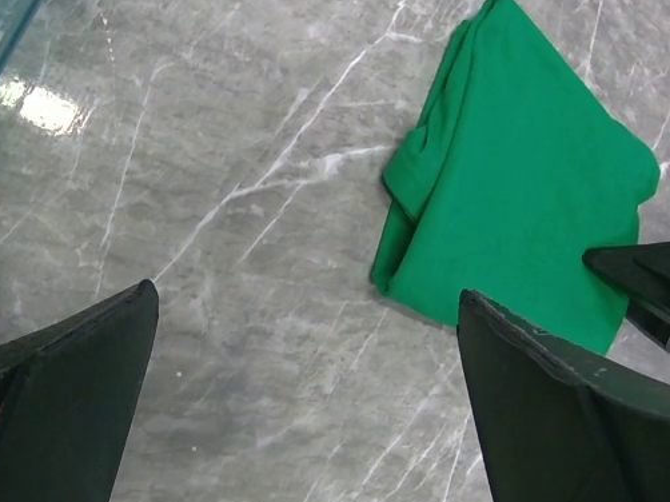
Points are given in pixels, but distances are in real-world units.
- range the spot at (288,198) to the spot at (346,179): 41 mm
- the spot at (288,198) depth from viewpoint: 304 mm
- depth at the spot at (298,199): 307 mm
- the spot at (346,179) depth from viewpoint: 323 mm
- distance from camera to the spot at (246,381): 301 mm
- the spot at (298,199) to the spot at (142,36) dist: 119 mm
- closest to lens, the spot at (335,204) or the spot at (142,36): The spot at (142,36)
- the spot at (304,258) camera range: 314 mm
